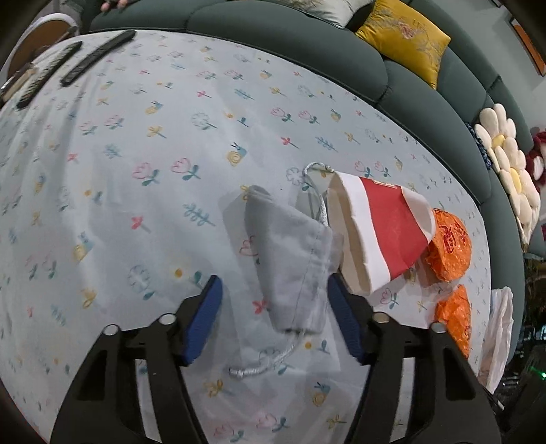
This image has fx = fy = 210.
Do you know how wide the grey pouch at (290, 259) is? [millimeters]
Approximately 52 mm
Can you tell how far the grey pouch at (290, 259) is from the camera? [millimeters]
Approximately 127 mm
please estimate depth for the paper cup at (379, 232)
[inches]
Approximately 5.2 in
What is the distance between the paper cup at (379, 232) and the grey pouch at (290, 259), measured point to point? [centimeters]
Approximately 6.5 cm
